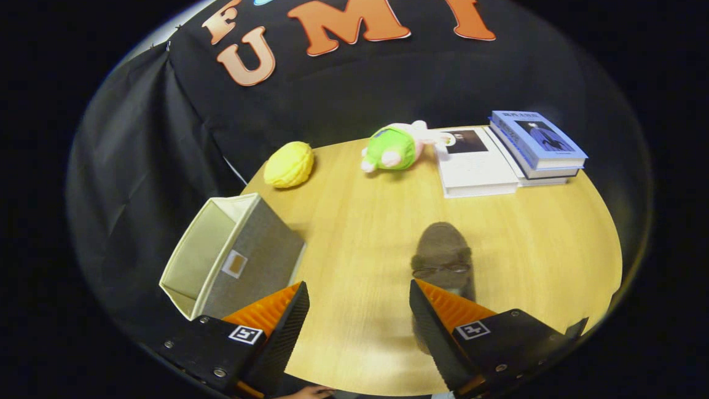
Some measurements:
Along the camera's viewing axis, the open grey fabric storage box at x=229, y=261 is 23.4 cm out.
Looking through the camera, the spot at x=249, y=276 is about 26.1 cm away.
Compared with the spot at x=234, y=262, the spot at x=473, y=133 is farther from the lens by 22.3 cm.
